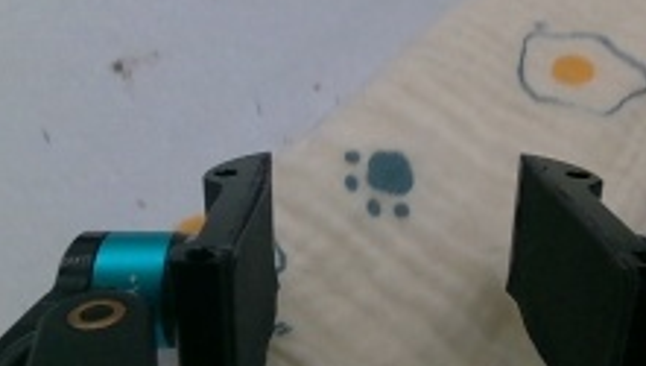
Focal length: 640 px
[request] Between the surface at (510, 171) and the surface at (188, 285), what's the distance?
[reply] 7.1 cm
[request] Which is at less depth: the surface at (188, 285) or the surface at (510, 171)?
[reply] the surface at (188, 285)
[request] depth from camera for the surface at (399, 235)
[reply] 10.7 cm
[request] When you look at this picture and think about how far things are from the camera, which would you say is nearer, the surface at (615, 130) or the surface at (337, 71)?
[reply] the surface at (615, 130)
[request] 27 cm: is the surface at (162, 127) farther than that from the camera?
[reply] no
[request] Depth estimate for the surface at (346, 168), please.
[reply] 11.9 cm
[request] Say how far the surface at (346, 168) is from the surface at (162, 127).
[reply] 6.0 cm
